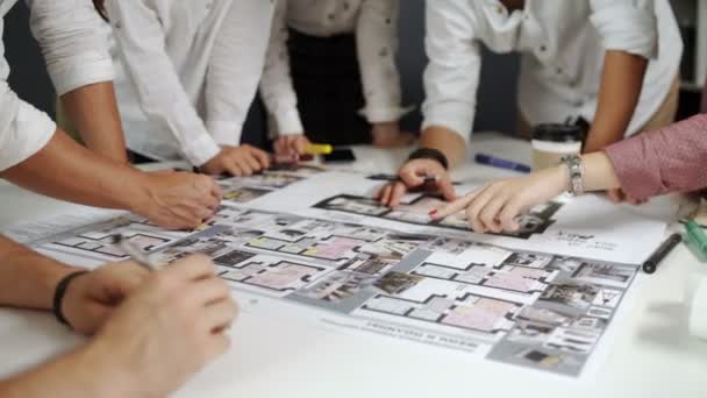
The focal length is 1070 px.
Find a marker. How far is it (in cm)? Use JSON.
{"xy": [399, 179], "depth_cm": 171.5}
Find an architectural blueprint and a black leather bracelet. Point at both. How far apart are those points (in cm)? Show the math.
Architectural blueprint: pixel (391, 274), depth ≈ 135.7 cm
Black leather bracelet: pixel (62, 293), depth ≈ 124.3 cm
Offset in the image plane ≈ 38.6 cm
Depth offset = 135.7 − 124.3 = 11.4 cm
Distance = √(offset in the image plane² + depth offset²) = √(38.6² + 11.4²) = 40.2 cm
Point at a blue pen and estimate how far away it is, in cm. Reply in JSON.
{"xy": [501, 163], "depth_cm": 189.1}
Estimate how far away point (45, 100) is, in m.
2.448
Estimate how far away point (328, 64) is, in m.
2.296
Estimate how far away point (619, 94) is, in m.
1.744
